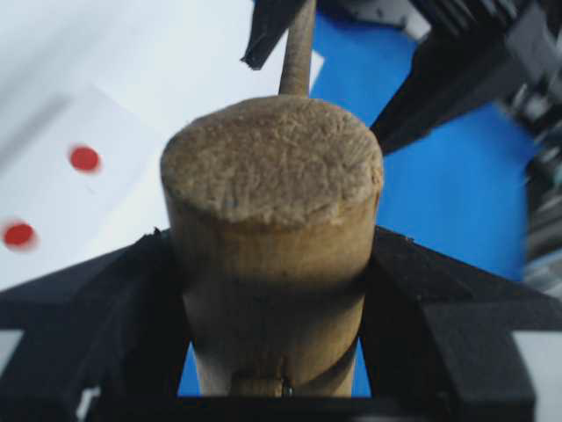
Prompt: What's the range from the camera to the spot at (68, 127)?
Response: 32.6 centimetres

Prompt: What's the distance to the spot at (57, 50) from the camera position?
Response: 36.9 centimetres

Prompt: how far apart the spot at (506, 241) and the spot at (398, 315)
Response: 53.3 centimetres

